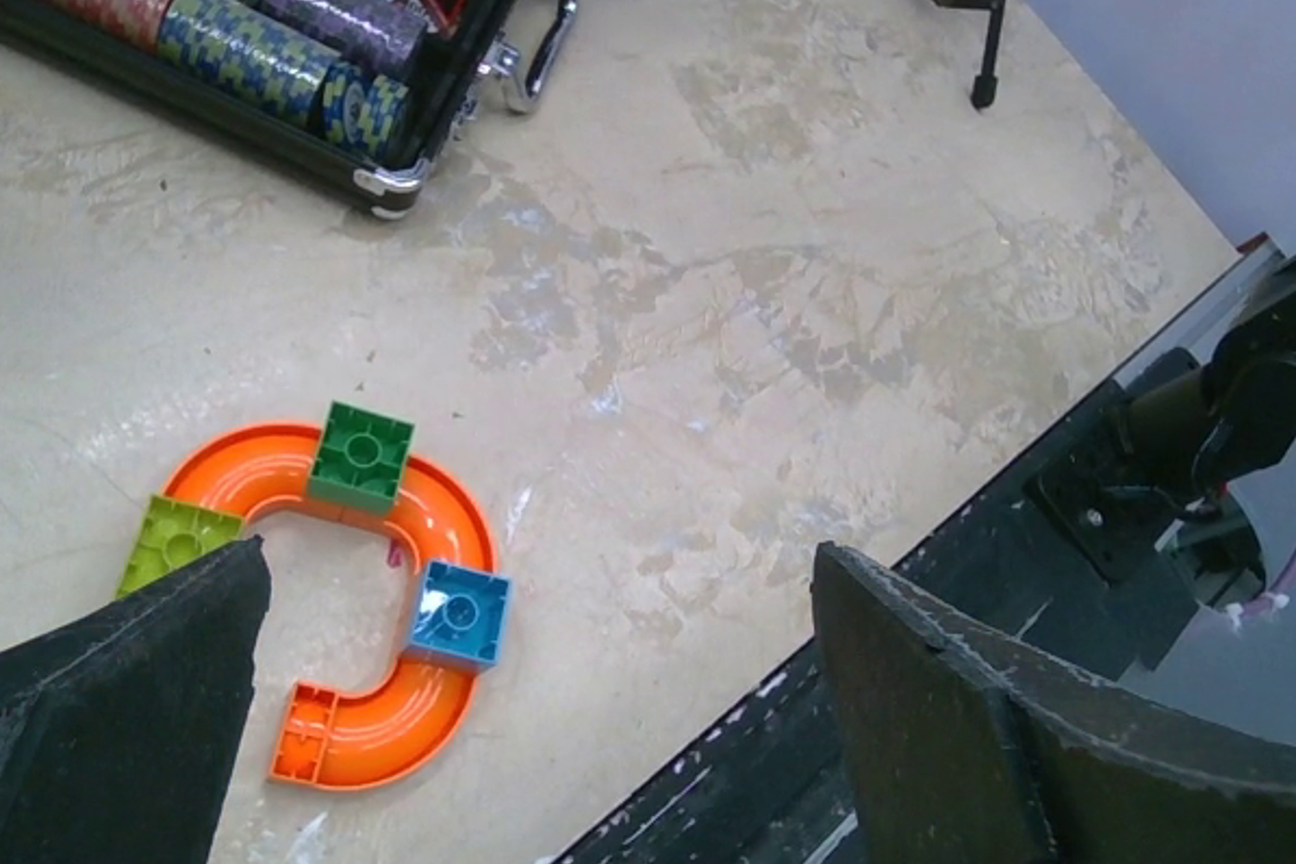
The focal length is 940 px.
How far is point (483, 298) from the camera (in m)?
0.431
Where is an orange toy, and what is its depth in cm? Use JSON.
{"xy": [361, 739], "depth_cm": 32.1}
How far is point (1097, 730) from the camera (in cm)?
7.4
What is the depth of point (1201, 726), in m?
0.078
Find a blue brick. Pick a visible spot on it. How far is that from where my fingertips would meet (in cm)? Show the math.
Where the fingertips would meet: pixel (539, 558), depth ~ 14.8 cm
Blue brick: pixel (456, 613), depth ~ 33.8 cm
Ahead = object depth - fingertip depth = 33.8 - 14.8 = 19.0 cm
Right of the fingertips ~ -4.0 cm
Down from the fingertips ~ 5.1 cm
Distance = sqrt(ahead**2 + right**2 + down**2) = sqrt(19.0**2 + (-4.0)**2 + 5.1**2) = 20.1 cm
